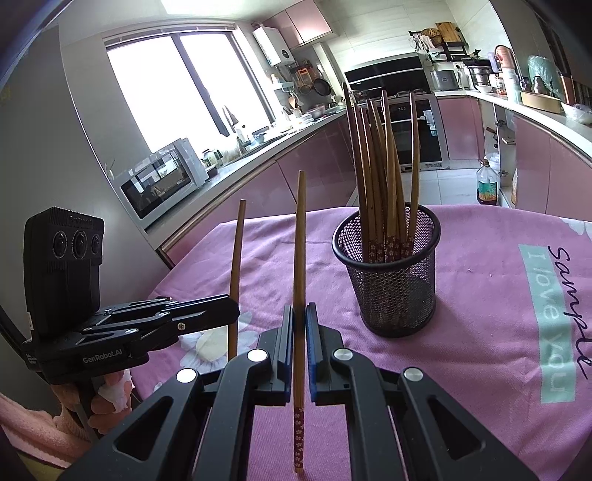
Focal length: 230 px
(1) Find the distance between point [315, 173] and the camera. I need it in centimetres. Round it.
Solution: 139 centimetres
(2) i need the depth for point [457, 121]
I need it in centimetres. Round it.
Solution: 140 centimetres
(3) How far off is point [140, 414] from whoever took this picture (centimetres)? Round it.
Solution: 4 centimetres
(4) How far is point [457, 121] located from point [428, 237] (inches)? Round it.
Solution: 86 inches
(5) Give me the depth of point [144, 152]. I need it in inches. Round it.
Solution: 39 inches
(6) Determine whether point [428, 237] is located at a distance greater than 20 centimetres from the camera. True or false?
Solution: false
